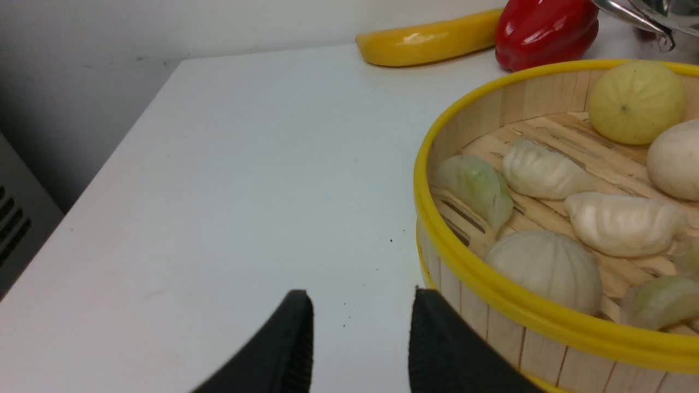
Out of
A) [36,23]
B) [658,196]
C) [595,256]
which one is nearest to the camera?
[595,256]

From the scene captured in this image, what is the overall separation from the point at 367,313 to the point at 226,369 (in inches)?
8.01

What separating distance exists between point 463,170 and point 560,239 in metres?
0.080

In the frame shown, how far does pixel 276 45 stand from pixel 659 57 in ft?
1.211

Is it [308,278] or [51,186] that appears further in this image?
[51,186]

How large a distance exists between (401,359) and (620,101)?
20.9 centimetres

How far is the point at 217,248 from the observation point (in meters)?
0.331

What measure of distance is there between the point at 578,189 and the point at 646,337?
138 mm

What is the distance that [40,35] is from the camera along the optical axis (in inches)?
21.91

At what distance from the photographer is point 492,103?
0.338 meters

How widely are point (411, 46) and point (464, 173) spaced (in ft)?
0.717

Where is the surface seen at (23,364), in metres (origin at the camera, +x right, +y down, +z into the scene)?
(-0.185, 0.092, 0.279)

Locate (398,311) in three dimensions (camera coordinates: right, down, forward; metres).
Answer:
(0.027, 0.061, 0.276)

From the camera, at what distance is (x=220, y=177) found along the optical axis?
39.1 centimetres

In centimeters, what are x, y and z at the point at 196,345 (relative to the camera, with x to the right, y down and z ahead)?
(-8.6, 8.0, 27.5)

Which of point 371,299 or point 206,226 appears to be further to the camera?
point 206,226

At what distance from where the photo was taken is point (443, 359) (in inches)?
3.39

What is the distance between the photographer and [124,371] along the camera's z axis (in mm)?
269

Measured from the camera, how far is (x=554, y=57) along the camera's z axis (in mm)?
428

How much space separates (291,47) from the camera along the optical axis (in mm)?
552

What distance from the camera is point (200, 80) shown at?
1.718 ft

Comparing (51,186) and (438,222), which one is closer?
(438,222)

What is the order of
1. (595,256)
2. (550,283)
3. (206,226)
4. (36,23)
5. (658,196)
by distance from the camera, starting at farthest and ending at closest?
1. (36,23)
2. (206,226)
3. (658,196)
4. (595,256)
5. (550,283)
